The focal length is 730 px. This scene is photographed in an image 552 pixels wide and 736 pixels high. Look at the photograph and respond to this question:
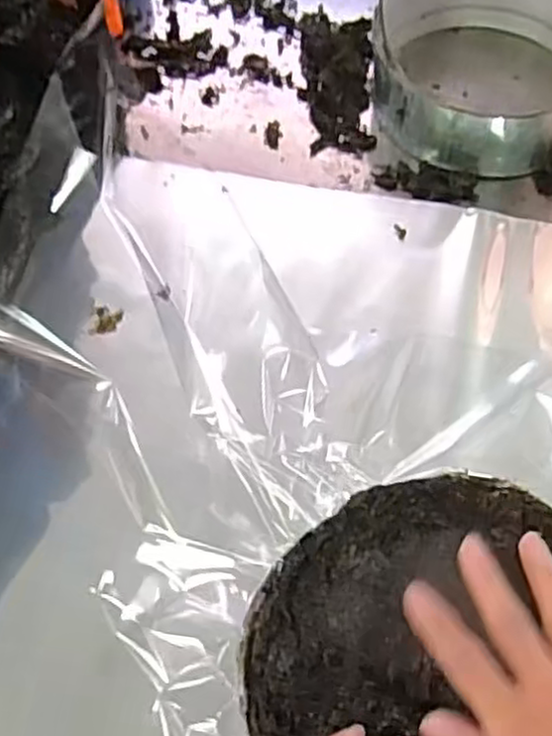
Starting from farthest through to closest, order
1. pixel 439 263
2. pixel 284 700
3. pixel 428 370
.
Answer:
pixel 439 263, pixel 428 370, pixel 284 700

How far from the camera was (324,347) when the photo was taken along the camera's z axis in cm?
53.4

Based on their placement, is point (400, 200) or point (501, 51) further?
point (501, 51)

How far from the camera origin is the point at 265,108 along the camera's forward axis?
677 millimetres

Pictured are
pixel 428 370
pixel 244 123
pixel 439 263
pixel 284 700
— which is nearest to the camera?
pixel 284 700

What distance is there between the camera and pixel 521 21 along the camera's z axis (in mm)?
679

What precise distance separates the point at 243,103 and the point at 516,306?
0.973 ft

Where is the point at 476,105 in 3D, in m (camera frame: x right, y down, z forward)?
(0.180, -0.230, 0.666)

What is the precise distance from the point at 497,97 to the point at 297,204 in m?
0.217

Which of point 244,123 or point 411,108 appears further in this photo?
point 244,123

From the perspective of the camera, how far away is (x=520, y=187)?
622 millimetres

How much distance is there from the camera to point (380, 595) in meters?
0.367

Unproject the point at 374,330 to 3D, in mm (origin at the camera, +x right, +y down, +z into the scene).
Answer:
(74, -26, 548)

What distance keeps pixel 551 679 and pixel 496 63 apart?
57.9 cm

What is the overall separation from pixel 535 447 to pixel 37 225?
40.0cm

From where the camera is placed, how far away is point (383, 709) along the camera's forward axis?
0.345 m

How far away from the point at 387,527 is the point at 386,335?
0.203 m

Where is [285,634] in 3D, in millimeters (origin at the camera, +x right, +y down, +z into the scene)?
(5, 133, 355)

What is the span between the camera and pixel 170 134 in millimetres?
665

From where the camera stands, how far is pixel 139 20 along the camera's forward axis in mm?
739

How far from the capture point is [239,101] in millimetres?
684

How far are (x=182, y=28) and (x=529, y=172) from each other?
1.142 ft

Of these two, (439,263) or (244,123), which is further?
(244,123)
